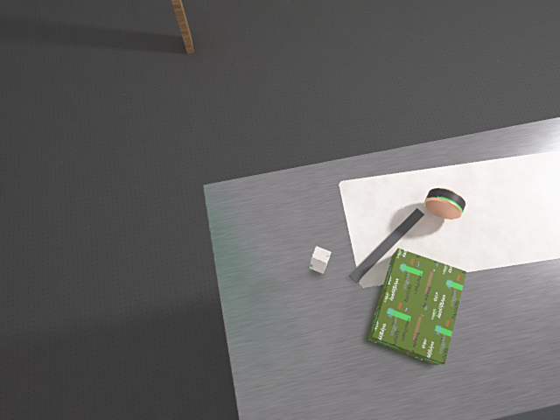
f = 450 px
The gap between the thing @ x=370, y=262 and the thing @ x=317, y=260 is 5 cm.
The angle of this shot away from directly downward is 21°.
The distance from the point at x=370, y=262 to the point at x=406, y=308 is 14 cm.
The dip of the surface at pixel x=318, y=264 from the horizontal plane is 89°.
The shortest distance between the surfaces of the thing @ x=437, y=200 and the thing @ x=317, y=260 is 26 cm.
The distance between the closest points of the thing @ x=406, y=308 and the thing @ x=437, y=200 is 12 cm.
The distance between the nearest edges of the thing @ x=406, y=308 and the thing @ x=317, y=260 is 13 cm.
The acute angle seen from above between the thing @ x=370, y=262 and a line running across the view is 44°.
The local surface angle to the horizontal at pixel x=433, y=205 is 90°.
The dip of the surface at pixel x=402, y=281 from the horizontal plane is 0°.
